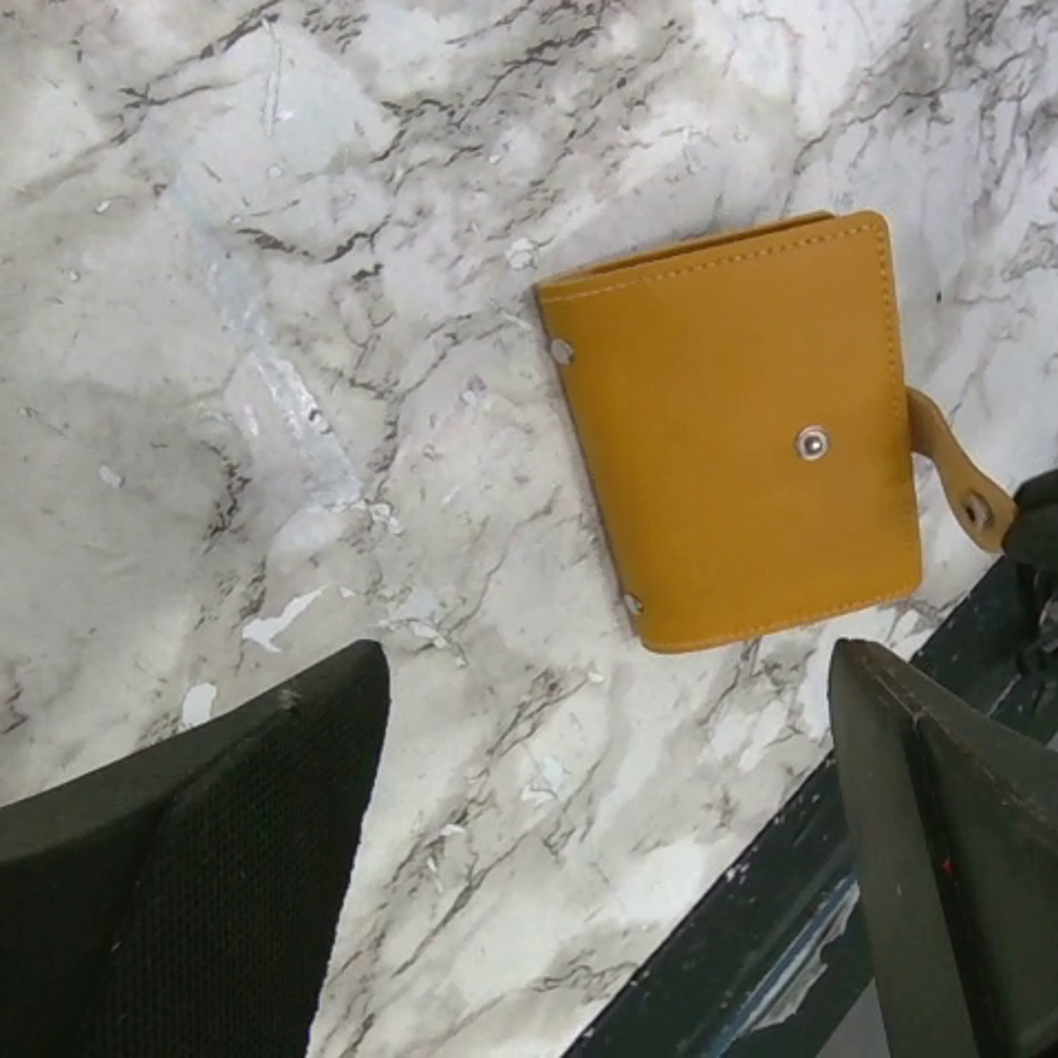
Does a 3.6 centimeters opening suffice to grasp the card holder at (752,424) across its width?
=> Nope.
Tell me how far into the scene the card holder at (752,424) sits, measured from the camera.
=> Around 23.4 centimeters.
